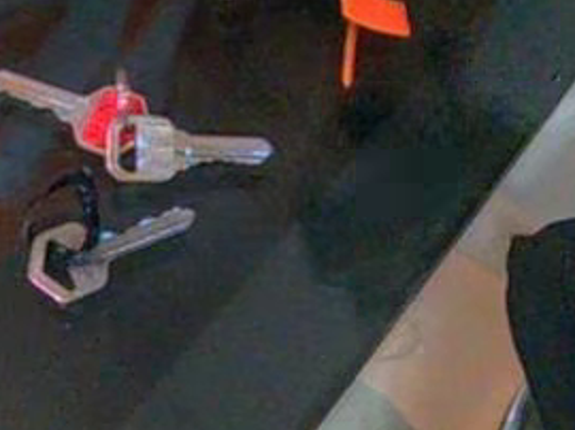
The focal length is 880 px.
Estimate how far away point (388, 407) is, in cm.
79.1
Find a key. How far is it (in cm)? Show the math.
Pixel: (148, 152)
Edge pixels: (107, 149), (271, 149)
Size in pixels = 271 − 107 = 164 px
Real size ≈ 4.7 cm
Distance = focal length × real size ÷ size in pixels = 880 × 4.7 ÷ 164 = 25.2 cm
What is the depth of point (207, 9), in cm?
27.9
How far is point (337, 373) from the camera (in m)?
0.225
